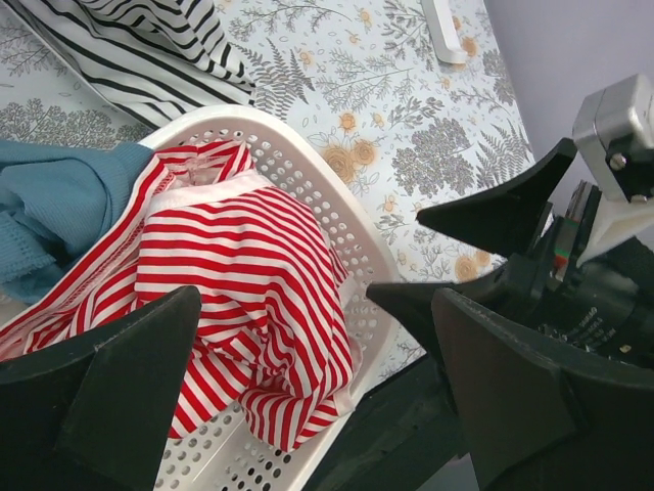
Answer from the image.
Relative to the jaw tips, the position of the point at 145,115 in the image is higher.
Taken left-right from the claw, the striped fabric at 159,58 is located 13.3 centimeters to the left.
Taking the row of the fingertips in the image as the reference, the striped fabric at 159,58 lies above it.
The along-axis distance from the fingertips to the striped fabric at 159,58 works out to 25.1 centimeters.
